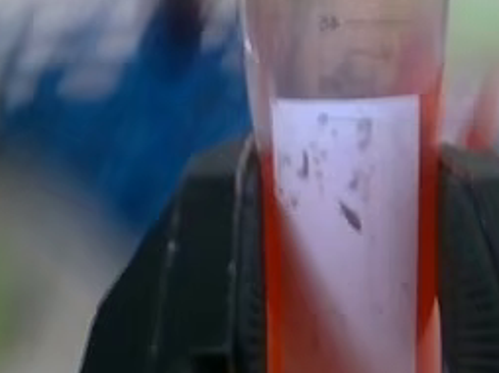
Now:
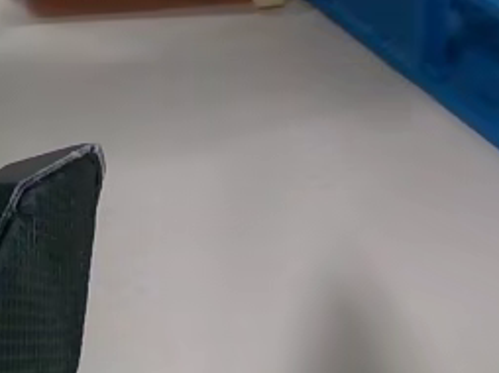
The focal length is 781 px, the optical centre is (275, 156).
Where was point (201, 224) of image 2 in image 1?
out of view
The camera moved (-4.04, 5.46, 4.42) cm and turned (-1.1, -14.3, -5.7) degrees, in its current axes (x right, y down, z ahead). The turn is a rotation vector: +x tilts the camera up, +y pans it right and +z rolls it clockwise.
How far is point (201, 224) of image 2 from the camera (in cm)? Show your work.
Same point in image 1: out of view, so can't triangulate
Depth ≈ 20.6 cm
